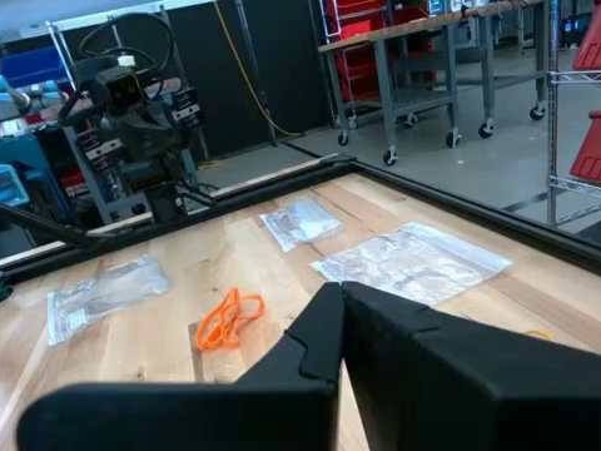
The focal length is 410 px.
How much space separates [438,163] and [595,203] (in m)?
1.515

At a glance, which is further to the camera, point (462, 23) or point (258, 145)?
point (258, 145)

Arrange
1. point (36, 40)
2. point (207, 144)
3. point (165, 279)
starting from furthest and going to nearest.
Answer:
point (207, 144), point (36, 40), point (165, 279)

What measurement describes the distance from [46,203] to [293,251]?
8.034 feet

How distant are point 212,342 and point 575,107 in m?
3.940

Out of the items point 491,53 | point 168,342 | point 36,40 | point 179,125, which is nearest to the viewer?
point 168,342

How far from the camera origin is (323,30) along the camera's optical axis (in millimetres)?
4251

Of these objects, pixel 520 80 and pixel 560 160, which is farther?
pixel 520 80

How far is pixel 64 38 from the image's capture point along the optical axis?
11.446ft

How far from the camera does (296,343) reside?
2.61 inches

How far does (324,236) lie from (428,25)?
9.876ft

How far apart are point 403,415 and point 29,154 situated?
277.3 centimetres

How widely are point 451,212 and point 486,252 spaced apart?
0.117m

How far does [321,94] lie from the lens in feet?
14.896

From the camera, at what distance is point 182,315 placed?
1.507 feet

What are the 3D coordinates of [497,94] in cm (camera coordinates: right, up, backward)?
(195.8, 129.8, -401.8)

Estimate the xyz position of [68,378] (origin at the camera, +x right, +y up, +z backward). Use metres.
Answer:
(-0.230, -0.152, -0.397)

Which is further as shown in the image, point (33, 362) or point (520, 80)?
point (520, 80)

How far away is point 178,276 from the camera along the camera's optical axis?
55.5 centimetres

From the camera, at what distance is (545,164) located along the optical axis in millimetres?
2471

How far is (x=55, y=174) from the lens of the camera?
8.056 ft

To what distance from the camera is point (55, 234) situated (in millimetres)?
671

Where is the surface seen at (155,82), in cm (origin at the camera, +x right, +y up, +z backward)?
(-21.9, 21.7, -61.5)
